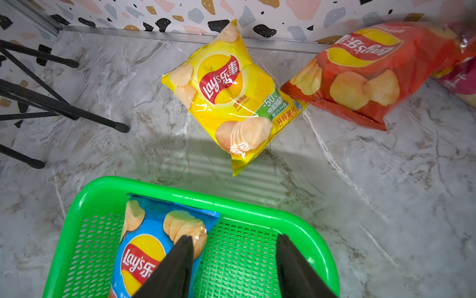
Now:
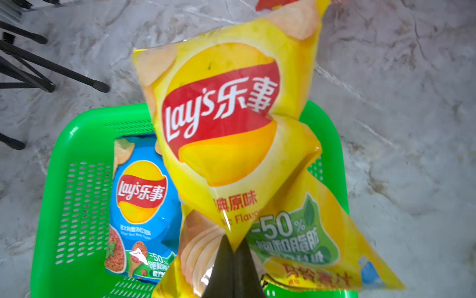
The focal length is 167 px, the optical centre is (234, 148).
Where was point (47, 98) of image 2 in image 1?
[71, 123]
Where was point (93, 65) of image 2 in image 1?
[118, 100]
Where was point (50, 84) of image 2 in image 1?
[74, 115]
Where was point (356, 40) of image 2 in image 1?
[374, 141]
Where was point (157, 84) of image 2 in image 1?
moved
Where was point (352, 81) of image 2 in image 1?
[363, 183]
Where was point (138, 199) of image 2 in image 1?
[140, 275]
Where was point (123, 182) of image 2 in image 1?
[128, 250]
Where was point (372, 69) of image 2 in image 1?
[385, 176]
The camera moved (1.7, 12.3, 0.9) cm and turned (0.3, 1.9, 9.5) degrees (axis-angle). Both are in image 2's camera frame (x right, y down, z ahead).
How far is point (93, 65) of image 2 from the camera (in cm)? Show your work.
Match in image 1: (118, 100)
Lens distortion: small, but non-square pixels can throw off triangulation
Depth ≈ 38.1 cm
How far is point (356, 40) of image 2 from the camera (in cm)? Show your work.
Match in image 1: (374, 141)
Lens distortion: small, but non-square pixels can throw off triangulation
Depth ≈ 28.3 cm
